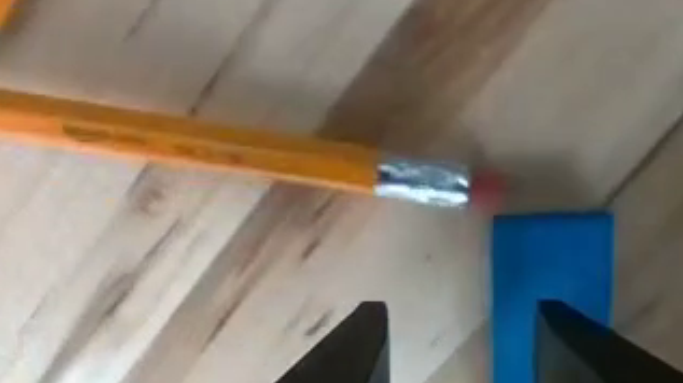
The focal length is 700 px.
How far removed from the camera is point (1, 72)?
0.112m

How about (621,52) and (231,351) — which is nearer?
(621,52)

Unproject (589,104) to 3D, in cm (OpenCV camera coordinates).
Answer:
(3.7, -1.3, 10.3)

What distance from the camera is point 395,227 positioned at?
0.373 feet

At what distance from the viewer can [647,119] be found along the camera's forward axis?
10.3cm

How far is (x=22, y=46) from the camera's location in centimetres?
11.0

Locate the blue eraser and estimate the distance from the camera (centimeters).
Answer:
[531, 272], 11.1 centimeters

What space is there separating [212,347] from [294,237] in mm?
27

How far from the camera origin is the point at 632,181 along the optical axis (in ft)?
0.351

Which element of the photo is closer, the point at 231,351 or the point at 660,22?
the point at 660,22

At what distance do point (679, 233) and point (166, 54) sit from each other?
0.085 meters

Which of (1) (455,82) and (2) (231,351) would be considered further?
(2) (231,351)

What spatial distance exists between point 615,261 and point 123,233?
0.082 metres

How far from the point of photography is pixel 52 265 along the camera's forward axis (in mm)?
125

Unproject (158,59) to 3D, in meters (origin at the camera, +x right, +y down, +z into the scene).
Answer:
(-0.027, -0.020, 0.108)

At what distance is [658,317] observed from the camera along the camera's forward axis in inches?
4.52

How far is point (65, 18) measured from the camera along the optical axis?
4.24 inches
